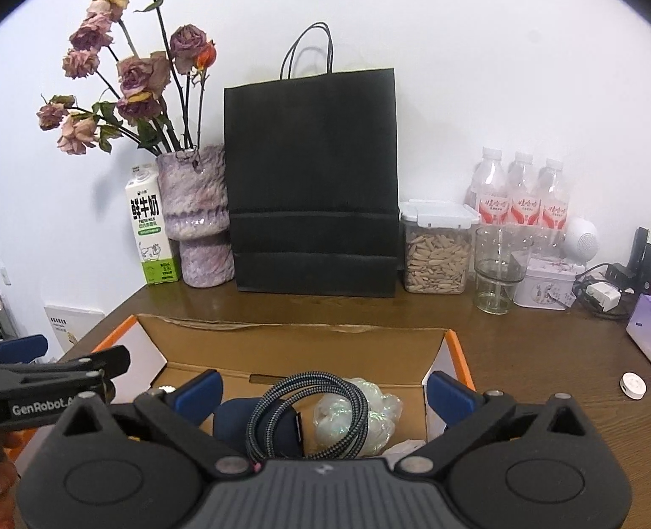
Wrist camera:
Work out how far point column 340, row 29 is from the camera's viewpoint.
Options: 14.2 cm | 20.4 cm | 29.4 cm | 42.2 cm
42.2 cm
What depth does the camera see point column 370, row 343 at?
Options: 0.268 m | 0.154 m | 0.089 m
0.268 m
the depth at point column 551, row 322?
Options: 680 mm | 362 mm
362 mm
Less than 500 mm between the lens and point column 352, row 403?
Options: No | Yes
Yes
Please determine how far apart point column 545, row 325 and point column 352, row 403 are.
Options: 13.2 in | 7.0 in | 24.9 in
13.2 in
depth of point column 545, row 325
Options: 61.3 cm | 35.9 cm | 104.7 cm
35.9 cm
